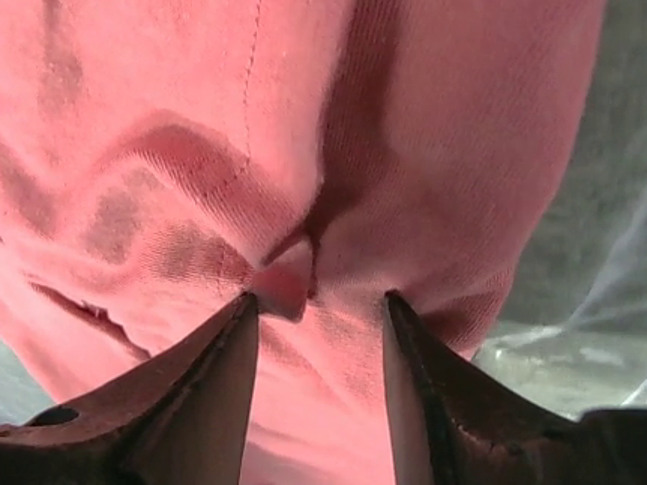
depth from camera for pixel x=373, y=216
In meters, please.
Roughly 0.119 meters
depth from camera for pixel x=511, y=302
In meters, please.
Roughly 0.131 meters
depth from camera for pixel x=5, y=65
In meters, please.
Roughly 0.135 meters
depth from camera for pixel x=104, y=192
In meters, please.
Roughly 0.150 meters
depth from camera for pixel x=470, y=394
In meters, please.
Roughly 0.084 meters
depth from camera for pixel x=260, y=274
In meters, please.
Roughly 0.141 meters
